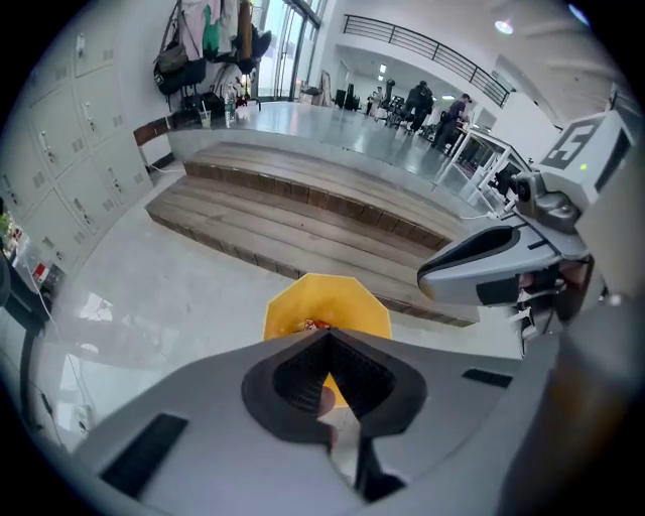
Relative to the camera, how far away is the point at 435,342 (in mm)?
542

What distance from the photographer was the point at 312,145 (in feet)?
2.575

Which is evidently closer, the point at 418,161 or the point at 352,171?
the point at 352,171

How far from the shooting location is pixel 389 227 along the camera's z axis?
681 mm

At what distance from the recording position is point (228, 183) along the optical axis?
69.3cm

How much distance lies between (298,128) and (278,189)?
632 mm

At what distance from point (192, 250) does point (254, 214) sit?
329mm

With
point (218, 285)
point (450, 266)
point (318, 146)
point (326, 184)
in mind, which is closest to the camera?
point (450, 266)

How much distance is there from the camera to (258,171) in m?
0.631

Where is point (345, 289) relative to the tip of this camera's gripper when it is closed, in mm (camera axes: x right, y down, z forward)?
(36, 20, 207)

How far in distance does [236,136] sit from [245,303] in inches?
42.95

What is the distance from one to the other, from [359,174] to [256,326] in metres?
0.877

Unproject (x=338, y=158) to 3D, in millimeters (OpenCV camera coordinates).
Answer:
(82, -575, 811)

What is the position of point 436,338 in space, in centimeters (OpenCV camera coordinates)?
(51.7, 38.1, 55.3)

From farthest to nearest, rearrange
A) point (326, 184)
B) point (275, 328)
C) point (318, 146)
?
point (318, 146) → point (326, 184) → point (275, 328)

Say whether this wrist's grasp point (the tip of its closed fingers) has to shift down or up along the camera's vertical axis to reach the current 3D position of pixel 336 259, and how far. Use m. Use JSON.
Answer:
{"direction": "up", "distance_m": 0.039}

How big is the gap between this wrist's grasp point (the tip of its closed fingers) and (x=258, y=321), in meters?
0.457

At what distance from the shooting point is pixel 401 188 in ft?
2.656

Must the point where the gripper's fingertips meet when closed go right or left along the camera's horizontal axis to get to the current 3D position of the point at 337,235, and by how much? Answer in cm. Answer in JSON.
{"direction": "right", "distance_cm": 4.4}

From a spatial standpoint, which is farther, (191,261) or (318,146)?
(318,146)

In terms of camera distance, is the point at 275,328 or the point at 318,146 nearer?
the point at 275,328

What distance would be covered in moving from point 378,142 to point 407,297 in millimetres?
1252

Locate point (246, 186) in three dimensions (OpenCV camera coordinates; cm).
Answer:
(-40.1, -35.3, 69.4)

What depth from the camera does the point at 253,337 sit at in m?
0.435

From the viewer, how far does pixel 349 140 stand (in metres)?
0.897

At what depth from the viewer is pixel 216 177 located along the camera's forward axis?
0.684m

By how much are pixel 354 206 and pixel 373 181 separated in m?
0.269
